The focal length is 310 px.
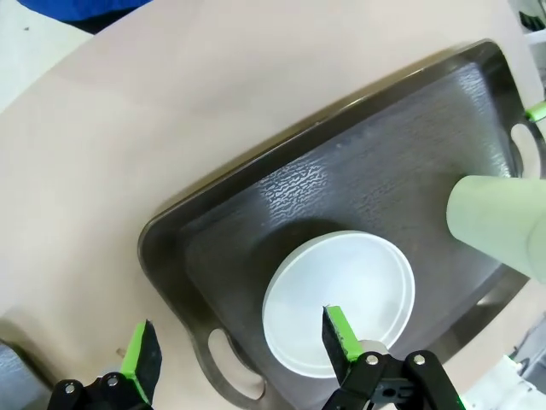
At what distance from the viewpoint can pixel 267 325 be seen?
0.635 feet

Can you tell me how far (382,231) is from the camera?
25.3 centimetres

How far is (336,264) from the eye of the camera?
0.677 ft

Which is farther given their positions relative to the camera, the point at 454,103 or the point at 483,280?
the point at 483,280

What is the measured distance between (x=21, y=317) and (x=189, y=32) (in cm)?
29.8

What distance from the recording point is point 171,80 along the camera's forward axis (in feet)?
0.69

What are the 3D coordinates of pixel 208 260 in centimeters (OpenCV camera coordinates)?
(-4.5, 3.8, 23.5)

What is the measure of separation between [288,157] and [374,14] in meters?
0.15

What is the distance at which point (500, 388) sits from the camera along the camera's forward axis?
0.40 metres

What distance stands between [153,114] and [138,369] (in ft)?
0.58

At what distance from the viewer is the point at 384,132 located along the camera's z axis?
23.9cm

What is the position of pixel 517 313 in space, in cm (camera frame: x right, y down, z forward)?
(37.0, 14.9, 33.0)

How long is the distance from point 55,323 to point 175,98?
8.89 inches

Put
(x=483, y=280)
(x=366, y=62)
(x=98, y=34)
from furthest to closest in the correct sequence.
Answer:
(x=483, y=280)
(x=366, y=62)
(x=98, y=34)

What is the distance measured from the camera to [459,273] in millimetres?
280

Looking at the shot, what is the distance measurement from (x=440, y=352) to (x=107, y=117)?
39.4 cm

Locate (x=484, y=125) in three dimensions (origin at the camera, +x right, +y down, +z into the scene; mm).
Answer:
(224, -89, 254)

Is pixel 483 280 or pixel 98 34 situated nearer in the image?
pixel 98 34

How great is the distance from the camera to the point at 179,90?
21.2 centimetres

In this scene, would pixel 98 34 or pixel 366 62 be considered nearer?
pixel 98 34

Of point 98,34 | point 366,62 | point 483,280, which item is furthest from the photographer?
point 483,280

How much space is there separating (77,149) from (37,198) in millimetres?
56

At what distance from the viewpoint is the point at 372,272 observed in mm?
214
